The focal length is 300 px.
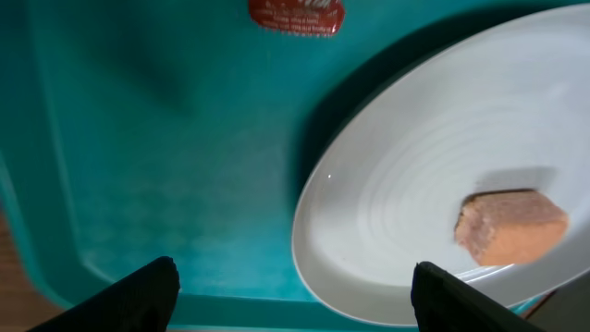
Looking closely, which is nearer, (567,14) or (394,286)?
(567,14)

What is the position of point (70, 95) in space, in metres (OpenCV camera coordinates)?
(-0.083, -0.026, 0.110)

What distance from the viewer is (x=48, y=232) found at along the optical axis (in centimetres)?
13.9

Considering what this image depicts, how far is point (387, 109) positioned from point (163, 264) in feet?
0.32

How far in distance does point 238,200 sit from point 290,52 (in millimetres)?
74

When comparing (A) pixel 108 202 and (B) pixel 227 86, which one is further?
(A) pixel 108 202

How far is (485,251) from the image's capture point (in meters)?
0.15

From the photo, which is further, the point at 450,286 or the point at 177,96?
the point at 177,96

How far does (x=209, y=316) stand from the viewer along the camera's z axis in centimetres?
18.5

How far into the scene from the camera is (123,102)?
11.4cm

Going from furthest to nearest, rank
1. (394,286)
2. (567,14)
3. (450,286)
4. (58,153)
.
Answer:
(394,286) > (58,153) > (567,14) > (450,286)

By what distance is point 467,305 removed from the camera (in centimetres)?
6.7

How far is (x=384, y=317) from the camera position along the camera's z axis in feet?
0.62

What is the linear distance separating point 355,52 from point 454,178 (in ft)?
0.27

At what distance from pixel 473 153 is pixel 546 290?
12.0 cm

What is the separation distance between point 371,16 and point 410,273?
15.6 centimetres

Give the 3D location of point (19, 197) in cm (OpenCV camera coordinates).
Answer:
(-11.2, 1.3, 12.2)

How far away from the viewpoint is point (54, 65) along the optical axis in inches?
4.09

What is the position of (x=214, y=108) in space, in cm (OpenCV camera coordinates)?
(-3.2, -2.3, 11.8)

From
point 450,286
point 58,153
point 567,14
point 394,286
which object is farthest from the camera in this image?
point 394,286

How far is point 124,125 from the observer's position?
0.12 metres

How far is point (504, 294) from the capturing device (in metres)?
0.19
